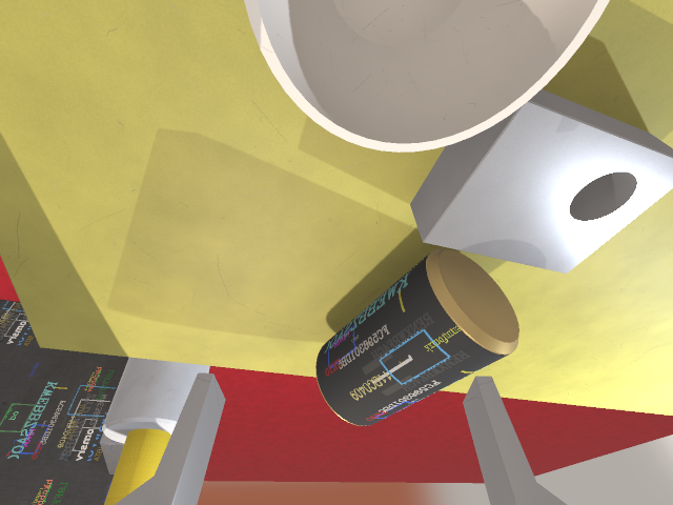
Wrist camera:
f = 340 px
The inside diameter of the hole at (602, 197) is 0.026 meters.
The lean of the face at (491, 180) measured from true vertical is 90°.
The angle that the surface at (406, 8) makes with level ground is 0°.
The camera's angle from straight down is 46°.
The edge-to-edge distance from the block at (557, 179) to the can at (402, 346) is 0.015 meters.
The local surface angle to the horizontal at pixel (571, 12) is 82°.
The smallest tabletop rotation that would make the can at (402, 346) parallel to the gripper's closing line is 56°.
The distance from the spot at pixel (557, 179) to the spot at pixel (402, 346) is 0.106 meters.
